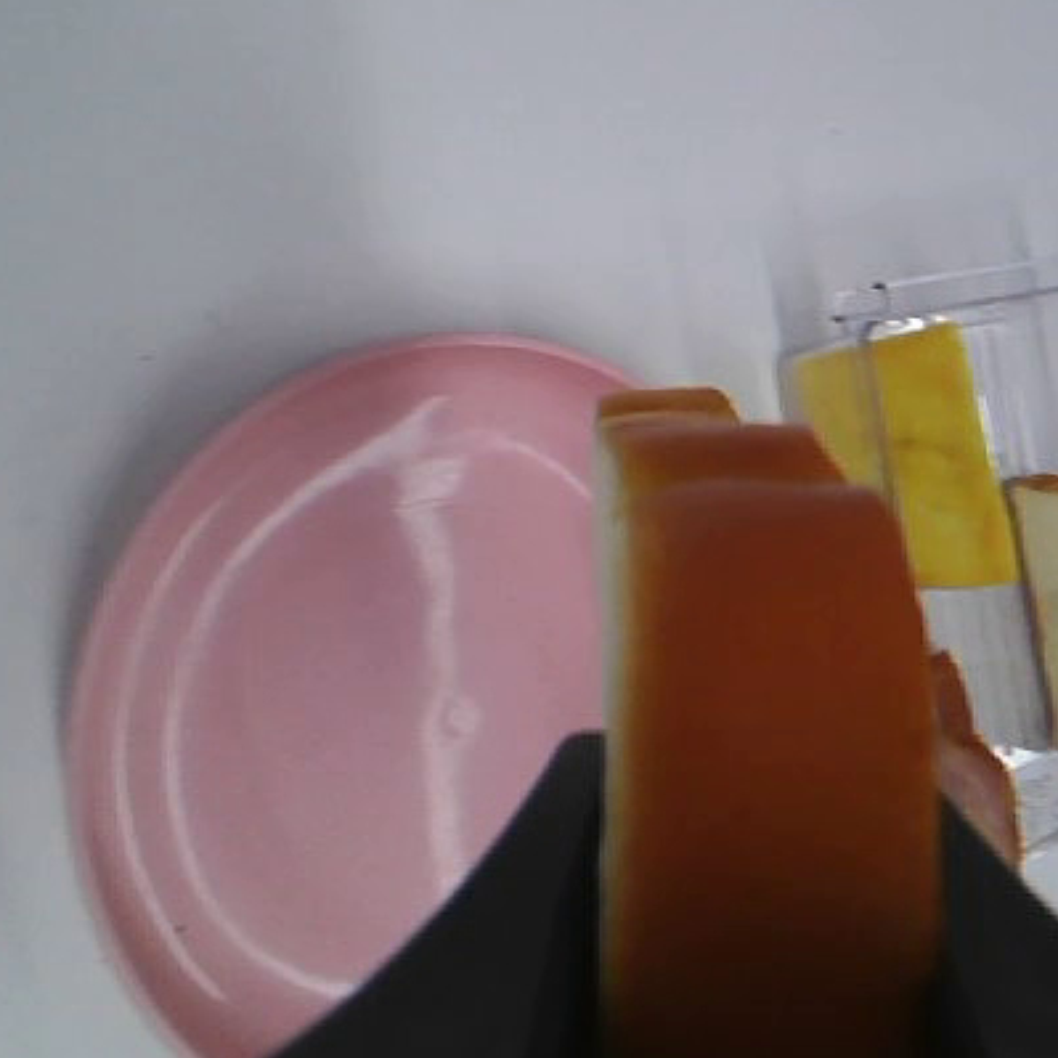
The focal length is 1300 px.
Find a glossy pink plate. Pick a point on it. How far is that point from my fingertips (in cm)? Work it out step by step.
Where the fingertips would meet: pixel (723, 823), depth ≈ 12.1 cm
Glossy pink plate: pixel (343, 643), depth ≈ 35.0 cm
Ahead = object depth - fingertip depth = 35.0 - 12.1 = 22.9 cm
Right of the fingertips ≈ -10.1 cm
Down from the fingertips ≈ 1.2 cm
Total distance = √(ahead² + right² + down²) = √(22.9² + (-10.1)² + 1.2²) = 25.1 cm
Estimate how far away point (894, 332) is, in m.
0.406
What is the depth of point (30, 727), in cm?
31.0
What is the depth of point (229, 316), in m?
0.343
